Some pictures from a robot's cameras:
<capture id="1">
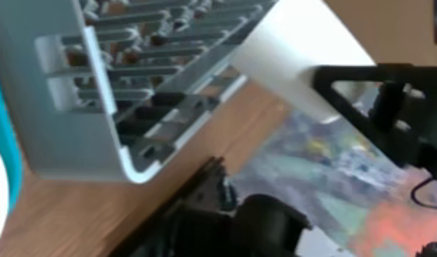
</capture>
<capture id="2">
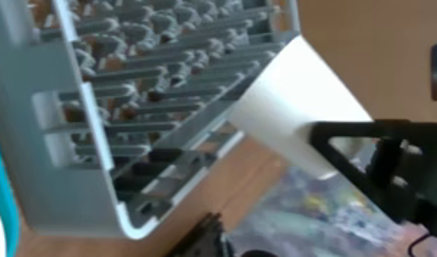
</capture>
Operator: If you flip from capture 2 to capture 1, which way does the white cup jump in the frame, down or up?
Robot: up
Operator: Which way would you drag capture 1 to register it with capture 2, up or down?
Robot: down
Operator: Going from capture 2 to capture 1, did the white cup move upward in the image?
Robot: yes
